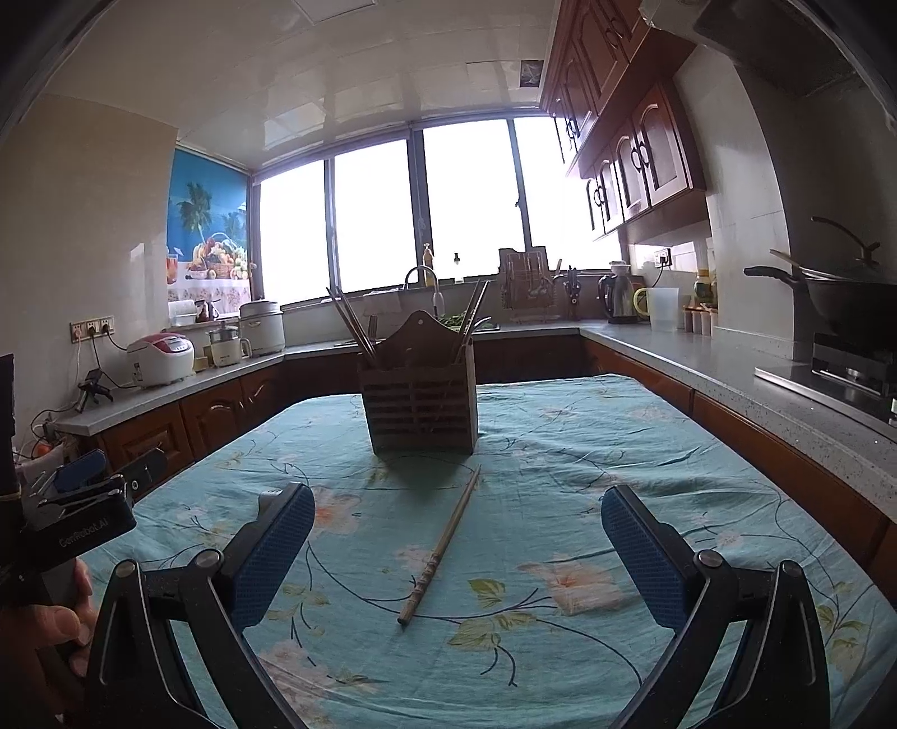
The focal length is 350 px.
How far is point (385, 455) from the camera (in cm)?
42.0
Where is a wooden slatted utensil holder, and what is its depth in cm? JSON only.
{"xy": [419, 398], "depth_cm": 40.8}
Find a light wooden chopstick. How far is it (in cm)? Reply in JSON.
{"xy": [428, 573], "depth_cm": 21.1}
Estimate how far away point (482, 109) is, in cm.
165.8
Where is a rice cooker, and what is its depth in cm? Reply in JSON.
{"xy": [259, 317], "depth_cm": 151.9}
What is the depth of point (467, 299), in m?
1.795
